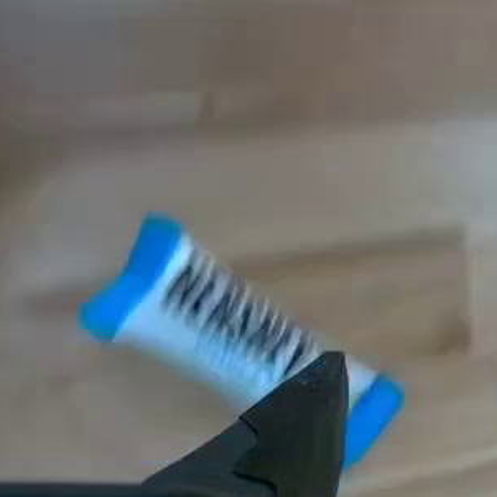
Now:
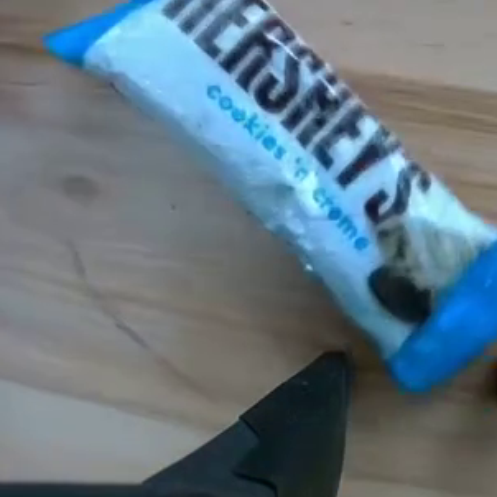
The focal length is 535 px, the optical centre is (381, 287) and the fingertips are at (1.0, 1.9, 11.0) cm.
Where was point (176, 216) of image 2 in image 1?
[138, 389]
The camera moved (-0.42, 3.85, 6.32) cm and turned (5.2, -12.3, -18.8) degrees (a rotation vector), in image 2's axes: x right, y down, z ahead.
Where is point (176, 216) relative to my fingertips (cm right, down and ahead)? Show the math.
Match in image 1: (138, 389)
Lens distortion: small
Without the rotation = (138, 389) rotated by (-5.2, 12.3, 18.8) degrees = (236, 368)
Parallax in y = 368 - 216 = 152 px
Pixels from centre = 368 - 287 = 81 px
Depth = (focal length * move down - pixels from centre * move ahead) / parallax = (535 * 3.85 - 81 * 6.32) / 152 = (2059.75 - 511.92) / 152 = 1547.83 / 152 = 10.2 cm
Right of the camera = (x - centre x) * depth / focal length = (176 - 381) * 10.2 / 535 = -3.9 cm
Down from the camera = (y - centre y) * depth / focal length = (216 - 287) * 10.2 / 535 = -1.4 cm
From the fingertips = (right, down, depth) - fingertips = (-3.9, -1.4, 10.2) - (1.0, 1.9, 11.0) = (-4.9, -3.3, -0.8) cm
Between the fingers? no
